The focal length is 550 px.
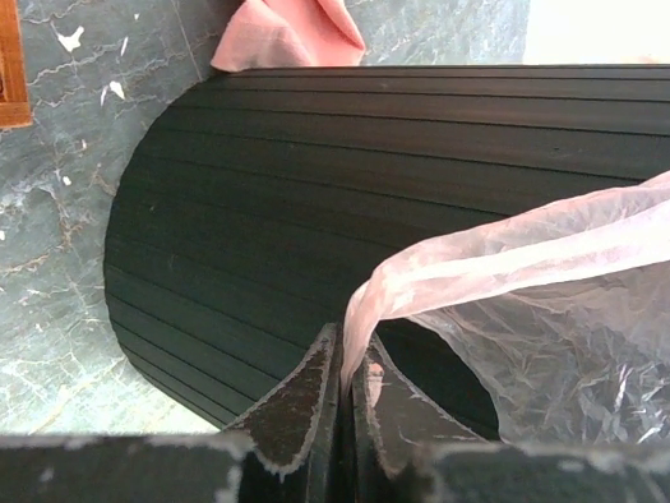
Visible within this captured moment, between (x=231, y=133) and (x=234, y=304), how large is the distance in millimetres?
69

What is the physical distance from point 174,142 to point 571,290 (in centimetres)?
16.2

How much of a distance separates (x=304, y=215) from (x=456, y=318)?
0.062 m

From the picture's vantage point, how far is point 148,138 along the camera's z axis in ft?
0.780

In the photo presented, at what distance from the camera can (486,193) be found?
162mm

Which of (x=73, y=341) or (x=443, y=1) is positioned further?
(x=443, y=1)

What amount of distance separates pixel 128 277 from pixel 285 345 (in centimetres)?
8.5

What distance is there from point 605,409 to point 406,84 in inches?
5.06

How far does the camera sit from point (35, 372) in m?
0.222

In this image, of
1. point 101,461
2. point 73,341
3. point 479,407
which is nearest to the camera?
point 101,461

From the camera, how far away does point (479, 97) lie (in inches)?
7.32

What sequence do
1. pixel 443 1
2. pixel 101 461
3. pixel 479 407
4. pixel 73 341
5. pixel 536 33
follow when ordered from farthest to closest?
pixel 536 33
pixel 443 1
pixel 73 341
pixel 479 407
pixel 101 461

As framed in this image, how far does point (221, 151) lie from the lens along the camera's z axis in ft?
0.706

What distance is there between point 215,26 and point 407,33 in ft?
0.656

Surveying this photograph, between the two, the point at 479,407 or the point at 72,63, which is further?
the point at 72,63

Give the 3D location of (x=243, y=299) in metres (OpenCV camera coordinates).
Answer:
(-0.032, 0.017, 0.194)

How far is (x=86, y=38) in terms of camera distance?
0.210 m

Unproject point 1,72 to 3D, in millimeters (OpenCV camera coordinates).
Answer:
(-85, -46, 143)

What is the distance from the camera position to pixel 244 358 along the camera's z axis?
0.196m

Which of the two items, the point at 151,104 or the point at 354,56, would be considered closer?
the point at 151,104

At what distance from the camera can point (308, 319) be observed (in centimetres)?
17.8

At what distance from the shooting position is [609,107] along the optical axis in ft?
0.537

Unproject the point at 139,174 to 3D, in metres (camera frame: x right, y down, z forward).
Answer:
(-0.080, -0.032, 0.231)
